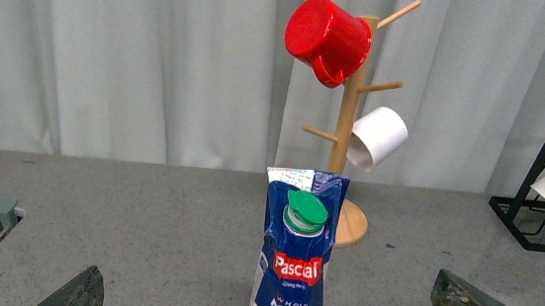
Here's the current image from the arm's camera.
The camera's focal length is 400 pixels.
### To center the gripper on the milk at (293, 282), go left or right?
right

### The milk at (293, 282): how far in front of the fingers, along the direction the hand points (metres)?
0.139

